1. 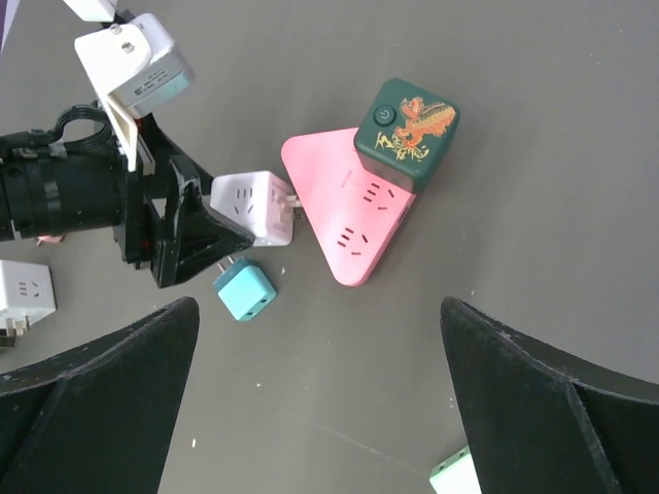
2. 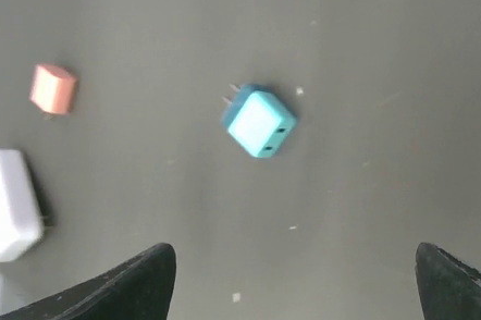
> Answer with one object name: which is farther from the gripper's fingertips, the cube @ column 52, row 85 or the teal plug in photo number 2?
cube
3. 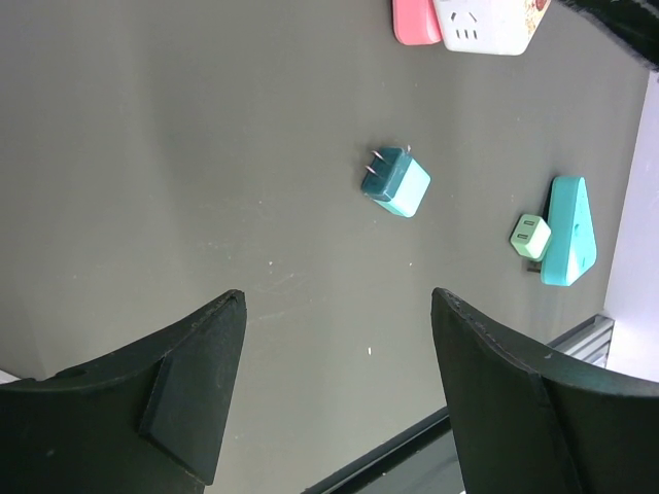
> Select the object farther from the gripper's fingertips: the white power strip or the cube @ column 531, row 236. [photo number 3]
cube
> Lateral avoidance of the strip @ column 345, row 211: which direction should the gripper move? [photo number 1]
left
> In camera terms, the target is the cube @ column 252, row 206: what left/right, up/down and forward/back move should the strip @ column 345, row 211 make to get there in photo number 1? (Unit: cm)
7.8 to the left, 0.5 up and 1.0 forward
